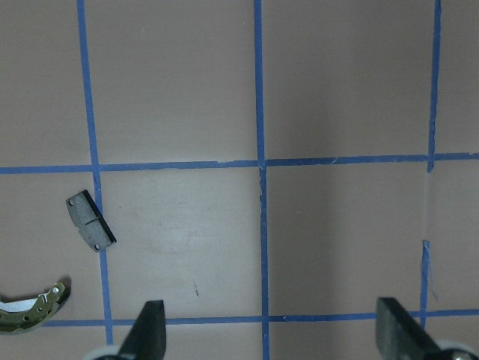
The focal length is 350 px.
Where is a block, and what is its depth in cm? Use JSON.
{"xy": [90, 232], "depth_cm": 50.6}
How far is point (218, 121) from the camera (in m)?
0.492
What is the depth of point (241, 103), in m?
0.488
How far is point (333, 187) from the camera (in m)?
0.504
